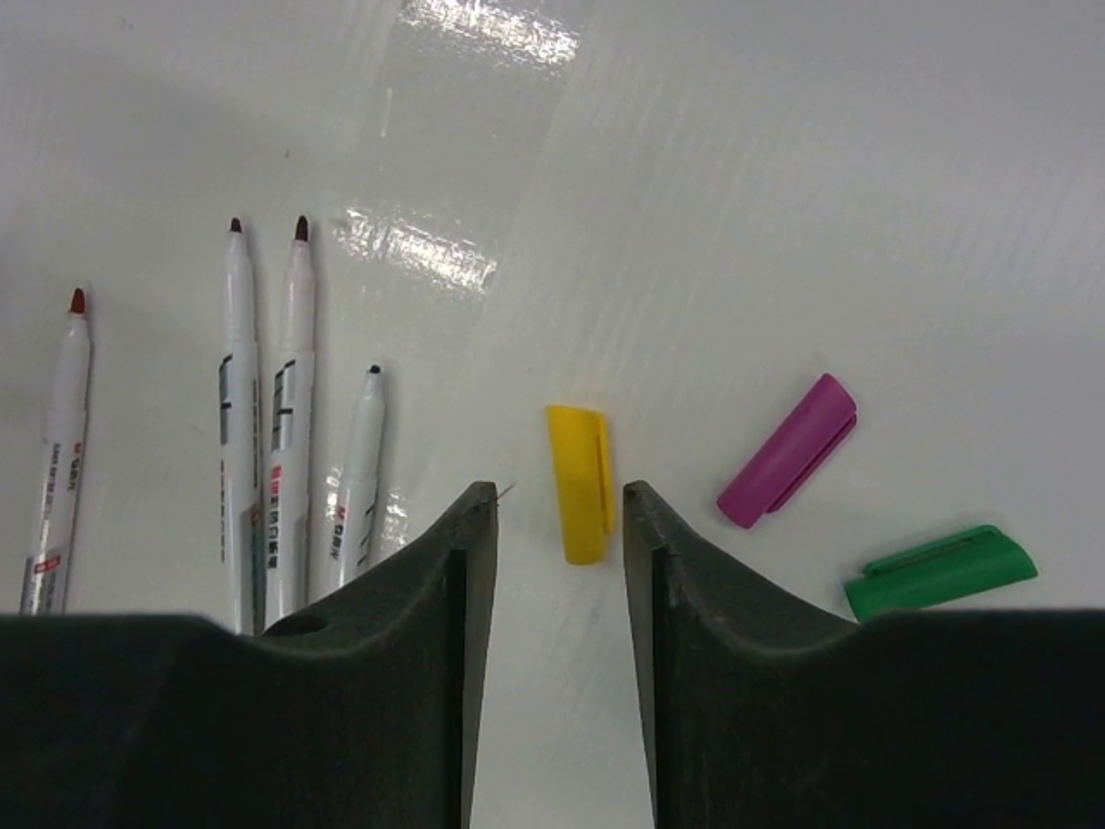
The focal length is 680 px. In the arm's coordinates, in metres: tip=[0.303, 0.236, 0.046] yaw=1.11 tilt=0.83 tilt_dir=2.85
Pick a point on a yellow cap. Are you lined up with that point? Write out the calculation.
Yellow cap: at (577, 430)
Where the gripper would land if lowered vertically: (575, 478)
Offset right in the image ≈ 0.000 m
Offset up in the image ≈ 0.013 m
Image right, in the arm's axes = (cos(yaw), sin(yaw)) = (cos(1.11), sin(1.11)) = (0.445, 0.896)
Image up, in the arm's axes = (-sin(yaw), cos(yaw)) = (-0.896, 0.445)
Move = offset right * image right + offset up * image up = 0.000 * (0.445, 0.896) + 0.013 * (-0.896, 0.445) = (-0.012, 0.006) m
Goal = tip + move = (0.303, 0.236) + (-0.012, 0.006) = (0.291, 0.242) m
Length of the move = sqrt((-0.012)^2 + 0.006^2) = 0.013 m
Lined up (within 0.02 m)? 0.013 < 0.02, so yes
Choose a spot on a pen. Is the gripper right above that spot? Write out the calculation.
Pen: at (63, 439)
Where the gripper would land if lowered vertically: (575, 478)
Offset right in the image ≈ -0.152 m
Offset up in the image ≈ 0.008 m
Image right, in the arm's axes = (cos(yaw), sin(yaw)) = (cos(1.11), sin(1.11)) = (0.445, 0.896)
Image up, in the arm's axes = (-sin(yaw), cos(yaw)) = (-0.896, 0.445)
Move = offset right * image right + offset up * image up = -0.152 * (0.445, 0.896) + 0.008 * (-0.896, 0.445) = (-0.075, -0.133) m
Goal = tip + move = (0.303, 0.236) + (-0.075, -0.133) = (0.228, 0.103) m
Length of the move = sqrt((-0.075)^2 + (-0.133)^2) = 0.153 m
Lined up (within 0.02 m)? 0.153 >= 0.02, so no
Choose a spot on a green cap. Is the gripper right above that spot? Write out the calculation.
Green cap: at (979, 560)
Where the gripper would land if lowered vertically: (575, 478)
Offset right in the image ≈ 0.097 m
Offset up in the image ≈ -0.018 m
Image right, in the arm's axes = (cos(yaw), sin(yaw)) = (cos(1.11), sin(1.11)) = (0.445, 0.896)
Image up, in the arm's axes = (-sin(yaw), cos(yaw)) = (-0.896, 0.445)
Move = offset right * image right + offset up * image up = 0.097 * (0.445, 0.896) + (-0.018) * (-0.896, 0.445) = (0.059, 0.079) m
Goal = tip + move = (0.303, 0.236) + (0.059, 0.079) = (0.362, 0.315) m
Length of the move = sqrt(0.059^2 + 0.079^2) = 0.099 m
Lined up (within 0.02 m)? 0.099 >= 0.02, so no
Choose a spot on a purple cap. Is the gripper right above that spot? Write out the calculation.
Purple cap: at (822, 418)
Where the gripper would land if lowered vertically: (575, 478)
Offset right in the image ≈ 0.060 m
Offset up in the image ≈ 0.016 m
Image right, in the arm's axes = (cos(yaw), sin(yaw)) = (cos(1.11), sin(1.11)) = (0.445, 0.896)
Image up, in the arm's axes = (-sin(yaw), cos(yaw)) = (-0.896, 0.445)
Move = offset right * image right + offset up * image up = 0.060 * (0.445, 0.896) + 0.016 * (-0.896, 0.445) = (0.012, 0.061) m
Goal = tip + move = (0.303, 0.236) + (0.012, 0.061) = (0.315, 0.297) m
Length of the move = sqrt(0.012^2 + 0.061^2) = 0.062 m
Lined up (within 0.02 m)? 0.062 >= 0.02, so no
